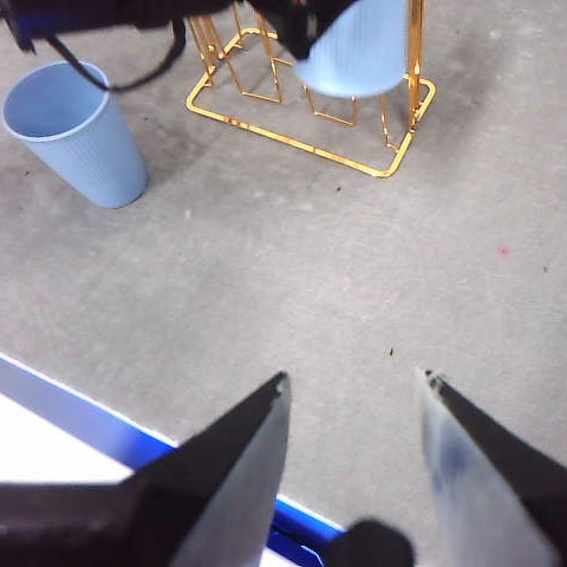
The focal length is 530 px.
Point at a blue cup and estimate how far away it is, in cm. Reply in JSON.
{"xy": [63, 117], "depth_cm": 45.3}
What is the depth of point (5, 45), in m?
0.59
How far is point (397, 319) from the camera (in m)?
0.43
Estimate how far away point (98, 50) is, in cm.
57.8
